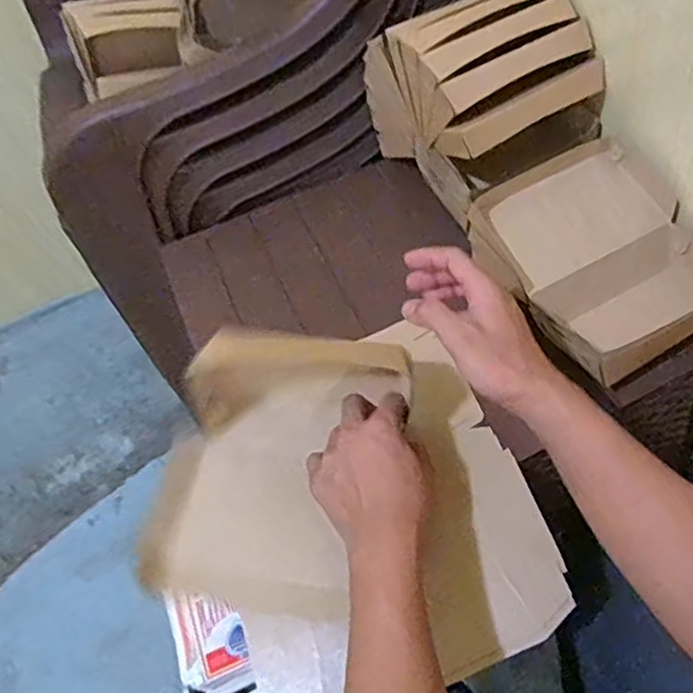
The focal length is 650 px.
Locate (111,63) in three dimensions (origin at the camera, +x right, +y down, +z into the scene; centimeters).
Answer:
(-27.3, -35.1, 88.5)

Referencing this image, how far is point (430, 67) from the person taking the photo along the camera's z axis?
61.9 cm

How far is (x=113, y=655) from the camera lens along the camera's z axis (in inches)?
44.78

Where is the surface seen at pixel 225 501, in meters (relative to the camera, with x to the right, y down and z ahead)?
(-0.094, 0.134, 0.600)

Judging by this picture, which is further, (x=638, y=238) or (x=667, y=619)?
(x=638, y=238)

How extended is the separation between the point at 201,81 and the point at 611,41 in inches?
18.04

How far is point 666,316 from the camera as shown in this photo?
60.1cm

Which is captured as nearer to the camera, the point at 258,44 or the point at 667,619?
the point at 667,619

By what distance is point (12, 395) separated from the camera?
5.024 ft

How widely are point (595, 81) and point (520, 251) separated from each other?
209 millimetres

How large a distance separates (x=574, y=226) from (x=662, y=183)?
107 millimetres

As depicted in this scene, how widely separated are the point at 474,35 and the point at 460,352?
1.215 ft

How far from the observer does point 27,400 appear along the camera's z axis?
59.70 inches

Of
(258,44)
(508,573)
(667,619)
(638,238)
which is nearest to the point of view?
(667,619)

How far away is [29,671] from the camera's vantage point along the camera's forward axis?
1164 mm

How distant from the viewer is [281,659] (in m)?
0.519

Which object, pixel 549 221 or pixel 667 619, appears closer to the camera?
pixel 667 619

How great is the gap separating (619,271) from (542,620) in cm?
34.5

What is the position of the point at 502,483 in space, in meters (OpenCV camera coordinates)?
(0.142, 0.120, 0.557)

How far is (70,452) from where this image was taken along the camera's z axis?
4.708 ft

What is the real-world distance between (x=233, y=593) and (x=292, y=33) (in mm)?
594

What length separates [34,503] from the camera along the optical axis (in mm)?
1400

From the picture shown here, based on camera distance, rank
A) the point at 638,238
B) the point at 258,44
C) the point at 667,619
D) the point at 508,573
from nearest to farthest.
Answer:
the point at 667,619 → the point at 508,573 → the point at 638,238 → the point at 258,44
